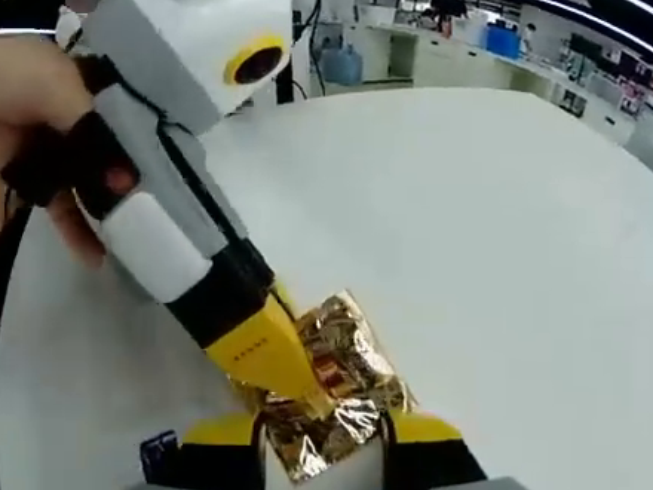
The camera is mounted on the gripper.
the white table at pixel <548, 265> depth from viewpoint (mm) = 186
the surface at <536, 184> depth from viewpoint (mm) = 273
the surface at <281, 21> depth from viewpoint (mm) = 92
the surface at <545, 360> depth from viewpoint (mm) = 131
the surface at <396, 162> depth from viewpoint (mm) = 280
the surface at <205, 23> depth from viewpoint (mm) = 72
